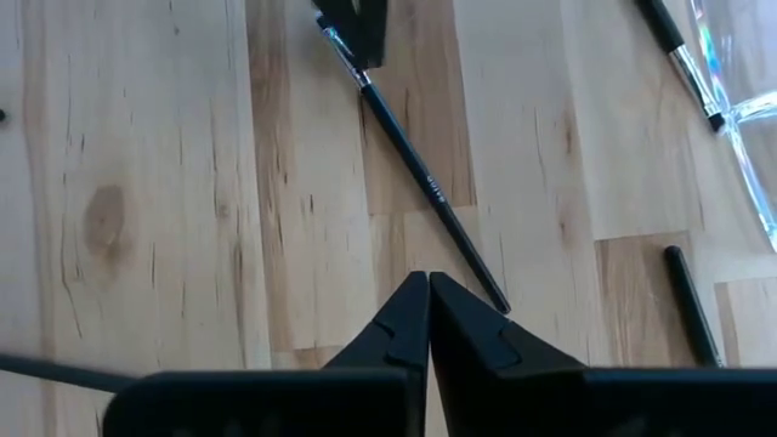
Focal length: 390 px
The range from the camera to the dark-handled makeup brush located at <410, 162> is 15.8cm.
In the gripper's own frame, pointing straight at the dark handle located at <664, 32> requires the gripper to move up.
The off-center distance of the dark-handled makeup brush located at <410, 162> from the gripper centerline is 0.4cm to the left.
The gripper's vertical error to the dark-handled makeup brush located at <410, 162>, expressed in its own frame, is 2.2cm up.
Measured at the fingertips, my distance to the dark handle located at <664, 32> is 14.4cm.
